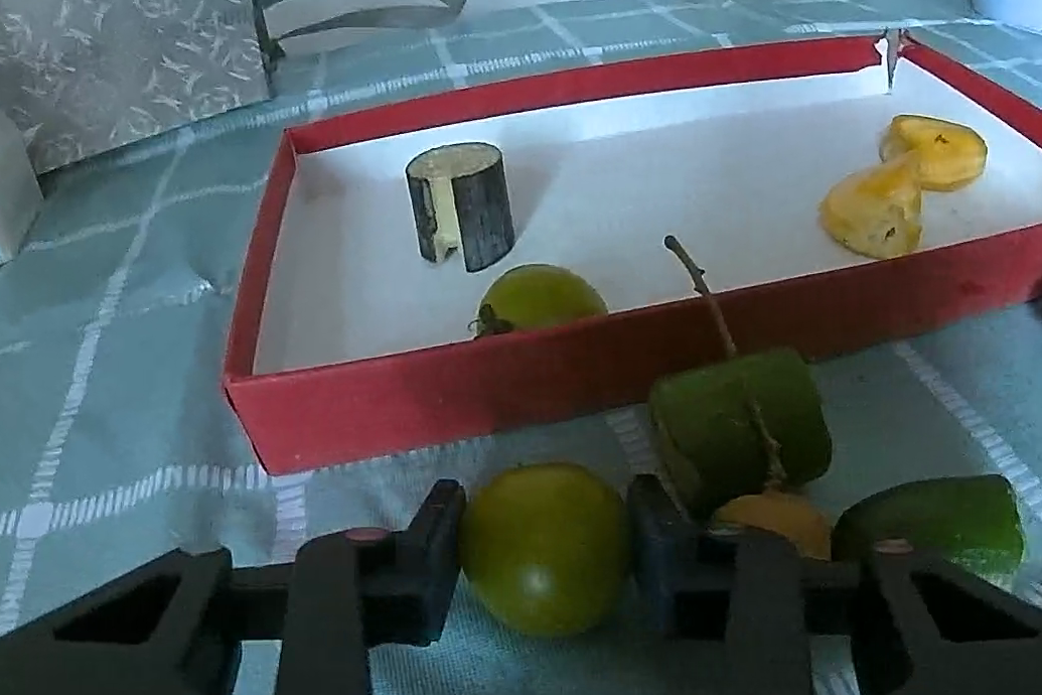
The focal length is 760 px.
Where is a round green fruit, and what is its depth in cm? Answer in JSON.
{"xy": [544, 540], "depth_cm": 12.8}
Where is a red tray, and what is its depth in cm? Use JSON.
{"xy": [359, 409], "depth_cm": 18.8}
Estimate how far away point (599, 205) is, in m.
0.294
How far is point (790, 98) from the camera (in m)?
0.361
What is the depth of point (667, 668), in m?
0.137
